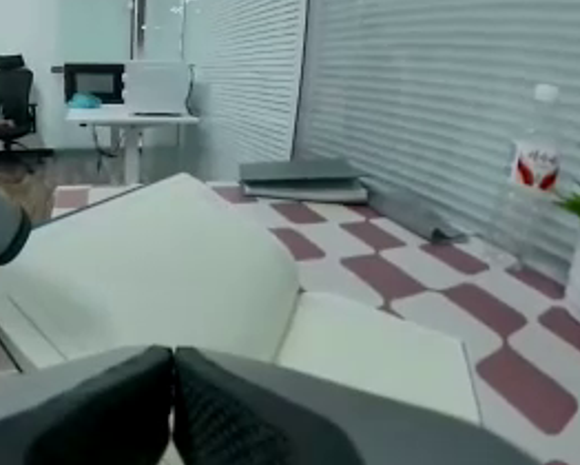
The spot at (65,156) is at a depth of 3.015 m.
The spot at (432,65) is at a depth of 0.577 m.
The spot at (131,147) is at a depth of 1.416 m.
The spot at (465,238) is at a depth of 0.532 m.
